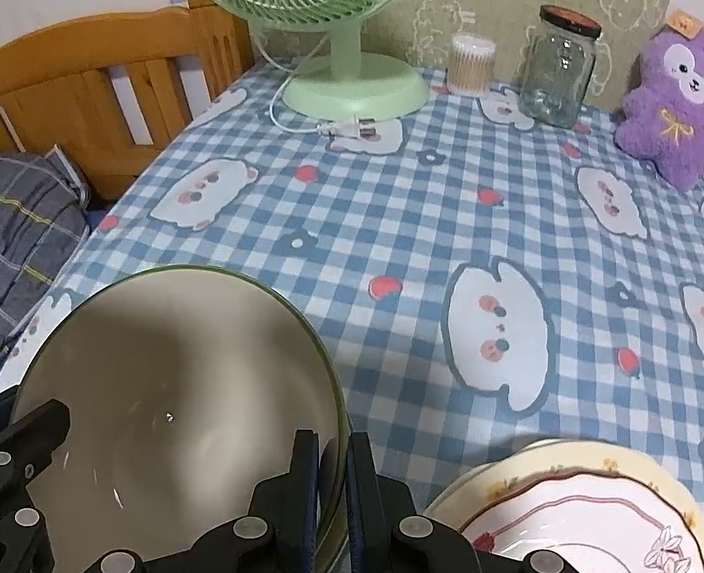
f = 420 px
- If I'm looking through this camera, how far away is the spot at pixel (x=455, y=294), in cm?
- 28.5 centimeters
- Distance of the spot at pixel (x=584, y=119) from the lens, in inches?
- 18.2 inches
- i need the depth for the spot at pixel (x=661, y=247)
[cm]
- 32.7 centimeters
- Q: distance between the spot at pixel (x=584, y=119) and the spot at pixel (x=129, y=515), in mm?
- 599 millimeters
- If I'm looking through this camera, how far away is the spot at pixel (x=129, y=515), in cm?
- 12.8 centimeters
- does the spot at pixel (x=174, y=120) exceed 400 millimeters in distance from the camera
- Yes
